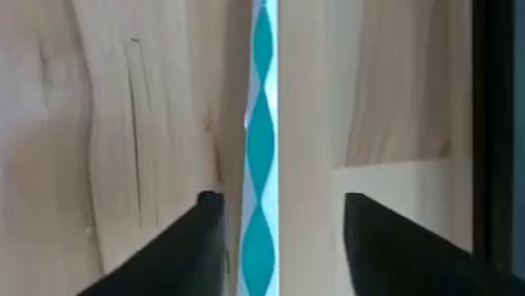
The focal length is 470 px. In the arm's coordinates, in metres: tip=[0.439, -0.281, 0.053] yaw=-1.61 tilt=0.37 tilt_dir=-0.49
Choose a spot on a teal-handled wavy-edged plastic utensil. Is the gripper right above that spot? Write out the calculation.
Teal-handled wavy-edged plastic utensil: at (260, 156)
Where the gripper would land: (264, 194)
Gap right in the image ≈ -0.002 m
Gap up in the image ≈ 0.012 m
Image right, in the arm's axes = (cos(yaw), sin(yaw)) = (cos(-1.61), sin(-1.61)) = (-0.039, -0.999)
Image up, in the arm's axes = (-sin(yaw), cos(yaw)) = (0.999, -0.039)
Move = gap right * image right + gap up * image up = -0.002 * (-0.039, -0.999) + 0.012 * (0.999, -0.039) = (0.012, 0.002) m
New position = tip + move = (0.439, -0.281) + (0.012, 0.002) = (0.451, -0.279) m
Length of the move = sqrt(0.012^2 + 0.002^2) = 0.012 m
Lined up (within 0.02 m)? 0.012 < 0.02, so yes
